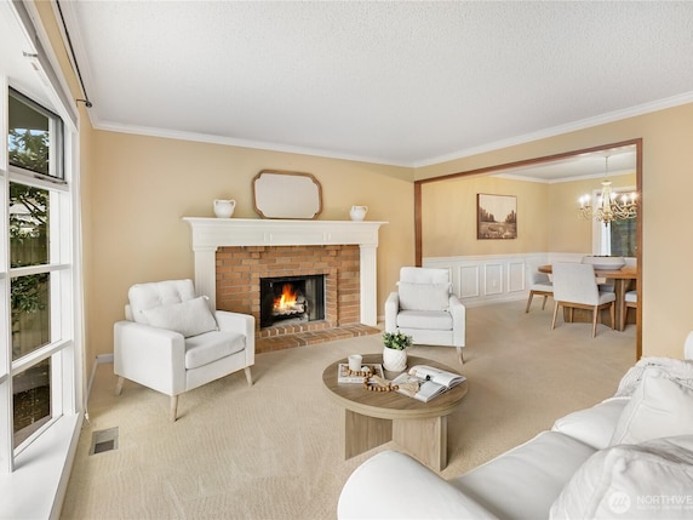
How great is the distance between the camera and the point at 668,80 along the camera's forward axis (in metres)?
2.85

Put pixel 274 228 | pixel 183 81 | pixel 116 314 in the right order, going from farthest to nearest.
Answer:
pixel 274 228 → pixel 116 314 → pixel 183 81

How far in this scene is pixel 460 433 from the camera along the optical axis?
7.41 ft

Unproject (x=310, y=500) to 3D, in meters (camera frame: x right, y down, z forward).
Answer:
(-0.16, 1.07, 1.66)

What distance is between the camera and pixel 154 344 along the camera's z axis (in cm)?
244

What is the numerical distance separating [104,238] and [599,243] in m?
7.69

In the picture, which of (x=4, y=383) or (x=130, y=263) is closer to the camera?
(x=4, y=383)

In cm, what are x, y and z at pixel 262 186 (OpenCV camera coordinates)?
(-97, -85, 427)

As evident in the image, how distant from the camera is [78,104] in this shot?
2570mm

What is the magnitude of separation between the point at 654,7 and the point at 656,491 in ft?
7.66

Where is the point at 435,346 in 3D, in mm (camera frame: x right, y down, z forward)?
(942, 915, 4024)

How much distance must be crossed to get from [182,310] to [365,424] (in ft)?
5.43

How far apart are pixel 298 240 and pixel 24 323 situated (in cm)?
280

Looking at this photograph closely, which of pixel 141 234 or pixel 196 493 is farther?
pixel 141 234

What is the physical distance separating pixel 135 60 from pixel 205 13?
753 millimetres

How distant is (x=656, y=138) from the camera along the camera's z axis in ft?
10.9

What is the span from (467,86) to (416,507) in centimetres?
282

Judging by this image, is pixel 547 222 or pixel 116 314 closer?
pixel 116 314

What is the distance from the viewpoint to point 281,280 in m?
4.60

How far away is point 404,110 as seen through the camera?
3.34 meters

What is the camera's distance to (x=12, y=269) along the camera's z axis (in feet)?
5.42

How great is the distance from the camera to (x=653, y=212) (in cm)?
338

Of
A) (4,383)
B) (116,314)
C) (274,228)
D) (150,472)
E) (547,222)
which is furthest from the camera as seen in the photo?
(547,222)
